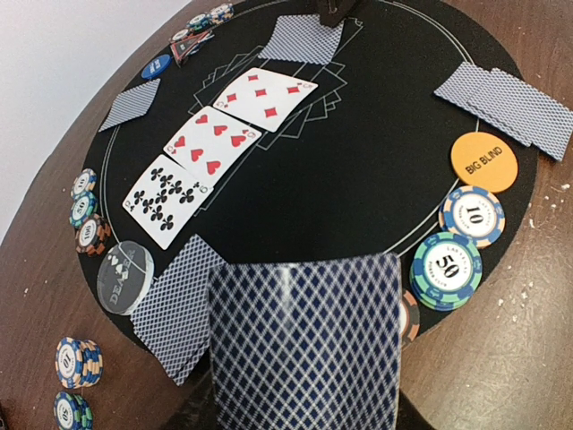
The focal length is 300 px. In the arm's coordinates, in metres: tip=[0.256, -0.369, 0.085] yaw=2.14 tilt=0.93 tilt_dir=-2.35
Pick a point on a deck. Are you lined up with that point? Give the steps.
Deck: pixel (304, 350)
Spot straight below the gripper: (297, 380)
Gap right in the picture ~ 0.013 m
Gap up in the picture ~ 0.008 m
Picture right, in the arm's axes = (cos(yaw), sin(yaw)) = (cos(2.14), sin(2.14)) = (-0.539, 0.842)
Picture up, in the arm's axes = (-sin(yaw), cos(yaw)) = (-0.842, -0.539)
Move = gap right * picture right + gap up * picture up = 0.013 * (-0.539, 0.842) + 0.008 * (-0.842, -0.539) = (-0.014, 0.007) m
Goal = tip + move = (0.256, -0.369) + (-0.014, 0.007) = (0.242, -0.362) m
Length of the move = sqrt((-0.014)**2 + 0.007**2) = 0.016 m
Lined up (within 0.02 m)? 0.016 < 0.02, so yes
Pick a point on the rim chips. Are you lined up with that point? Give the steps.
Rim chips: pixel (445, 268)
Spot straight below the gripper: (297, 380)
Gap right in the picture ~ 0.066 m
Gap up in the picture ~ 0.051 m
Picture right, in the arm's axes = (cos(yaw), sin(yaw)) = (cos(2.14), sin(2.14)) = (-0.539, 0.842)
Picture up, in the arm's axes = (-sin(yaw), cos(yaw)) = (-0.842, -0.539)
Move = gap right * picture right + gap up * picture up = 0.066 * (-0.539, 0.842) + 0.051 * (-0.842, -0.539) = (-0.079, 0.028) m
Goal = tip + move = (0.256, -0.369) + (-0.079, 0.028) = (0.177, -0.341) m
Length of the move = sqrt((-0.079)**2 + 0.028**2) = 0.084 m
Lined up (within 0.02 m)? 0.084 >= 0.02, so no
